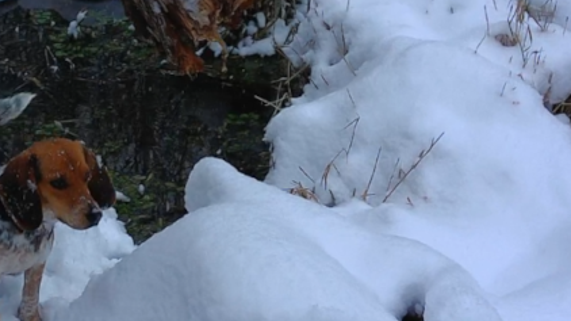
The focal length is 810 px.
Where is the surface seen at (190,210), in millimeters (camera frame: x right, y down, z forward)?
(-422, 220, 3562)

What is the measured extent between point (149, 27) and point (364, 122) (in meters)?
1.87

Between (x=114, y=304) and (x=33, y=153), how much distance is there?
623 mm

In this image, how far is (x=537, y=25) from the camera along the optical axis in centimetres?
465

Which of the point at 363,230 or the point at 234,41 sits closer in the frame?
the point at 363,230

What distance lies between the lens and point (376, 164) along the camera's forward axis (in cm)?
389

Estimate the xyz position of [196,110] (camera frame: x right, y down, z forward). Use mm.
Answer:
(-512, -288, 4655)

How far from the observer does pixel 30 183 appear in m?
2.46

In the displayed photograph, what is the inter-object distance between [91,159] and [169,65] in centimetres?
245

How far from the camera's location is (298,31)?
5.00m

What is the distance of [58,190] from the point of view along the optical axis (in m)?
2.44

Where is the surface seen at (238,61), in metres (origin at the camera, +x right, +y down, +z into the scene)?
(-0.29, -0.60, 5.00)

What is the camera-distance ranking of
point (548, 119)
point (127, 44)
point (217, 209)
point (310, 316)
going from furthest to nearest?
point (127, 44) > point (548, 119) > point (217, 209) > point (310, 316)

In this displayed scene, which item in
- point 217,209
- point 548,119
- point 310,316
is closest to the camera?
point 310,316

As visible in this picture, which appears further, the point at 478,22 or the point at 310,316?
the point at 478,22

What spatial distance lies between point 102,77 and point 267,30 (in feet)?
3.46

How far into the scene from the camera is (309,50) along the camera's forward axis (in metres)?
4.87

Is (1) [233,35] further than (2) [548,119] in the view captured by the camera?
Yes

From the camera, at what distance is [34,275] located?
9.36 feet

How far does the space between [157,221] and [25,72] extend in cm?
148

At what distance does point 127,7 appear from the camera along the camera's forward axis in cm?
233

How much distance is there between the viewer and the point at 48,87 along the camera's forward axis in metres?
4.60

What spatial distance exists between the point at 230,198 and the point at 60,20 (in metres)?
2.60
